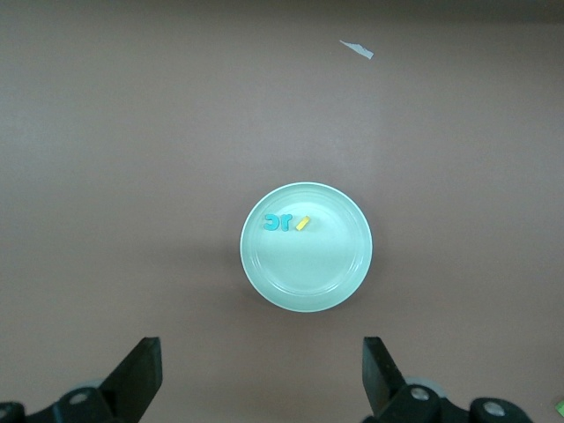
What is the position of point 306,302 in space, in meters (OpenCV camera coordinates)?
(0.033, 0.134, 0.526)

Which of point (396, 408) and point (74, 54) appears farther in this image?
point (74, 54)

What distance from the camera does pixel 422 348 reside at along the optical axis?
0.544 m

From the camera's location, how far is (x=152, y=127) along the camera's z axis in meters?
0.532

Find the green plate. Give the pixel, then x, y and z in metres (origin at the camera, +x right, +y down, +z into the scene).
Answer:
(308, 274), at (0.038, 0.092, 0.533)

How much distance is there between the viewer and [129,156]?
53.6cm

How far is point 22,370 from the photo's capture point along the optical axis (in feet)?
1.866

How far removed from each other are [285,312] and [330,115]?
0.316m

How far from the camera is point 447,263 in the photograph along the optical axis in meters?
0.533

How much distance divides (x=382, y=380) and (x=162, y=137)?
0.504 meters

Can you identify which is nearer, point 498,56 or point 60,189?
point 498,56

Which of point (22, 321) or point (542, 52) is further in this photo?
point (22, 321)

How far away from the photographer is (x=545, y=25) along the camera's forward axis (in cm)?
50.3

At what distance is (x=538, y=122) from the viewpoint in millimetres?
512

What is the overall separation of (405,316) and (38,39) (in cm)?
72.2

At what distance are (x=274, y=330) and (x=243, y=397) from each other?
0.409ft

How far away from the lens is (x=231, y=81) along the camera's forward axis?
20.57 inches

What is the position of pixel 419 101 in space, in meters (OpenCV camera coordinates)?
(0.205, -0.173, 0.516)
